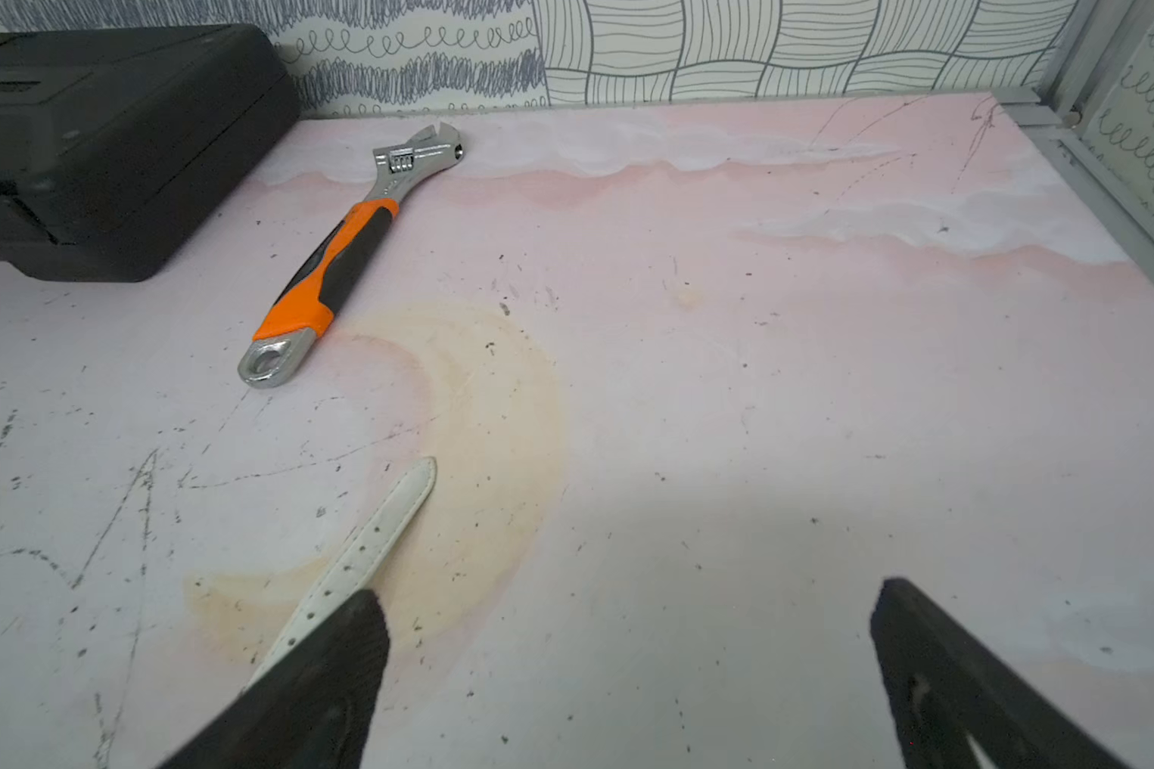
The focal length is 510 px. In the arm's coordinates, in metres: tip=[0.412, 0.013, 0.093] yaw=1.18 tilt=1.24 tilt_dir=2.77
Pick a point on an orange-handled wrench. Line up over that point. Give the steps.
Orange-handled wrench: pixel (344, 264)
Going straight down, the gripper lands at: (637, 705)
Error right in the image ~ -0.151 m
Error up in the image ~ 0.174 m
Image right, in the arm's axes = (cos(yaw), sin(yaw)) = (cos(1.18), sin(1.18)) = (0.381, 0.925)
Image up, in the arm's axes = (-sin(yaw), cos(yaw)) = (-0.925, 0.381)
Move = error right * image right + error up * image up = -0.151 * (0.381, 0.925) + 0.174 * (-0.925, 0.381) = (-0.218, -0.073) m
Goal = tip + move = (0.412, 0.013) + (-0.218, -0.073) = (0.194, -0.060) m
Length of the move = sqrt((-0.218)**2 + (-0.073)**2) = 0.230 m
Lined up before the move (within 0.02 m)? 0.230 >= 0.02, so no
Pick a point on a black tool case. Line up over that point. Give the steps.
Black tool case: pixel (85, 138)
Going straight down, the gripper lands at: (637, 705)
Error right in the image ~ -0.275 m
Error up in the image ~ 0.207 m
Image right, in the arm's axes = (cos(yaw), sin(yaw)) = (cos(1.18), sin(1.18)) = (0.381, 0.925)
Image up, in the arm's axes = (-sin(yaw), cos(yaw)) = (-0.925, 0.381)
Move = error right * image right + error up * image up = -0.275 * (0.381, 0.925) + 0.207 * (-0.925, 0.381) = (-0.296, -0.176) m
Goal = tip + move = (0.412, 0.013) + (-0.296, -0.176) = (0.116, -0.163) m
Length of the move = sqrt((-0.296)**2 + (-0.176)**2) = 0.344 m
Lined up before the move (within 0.02 m)? 0.344 >= 0.02, so no
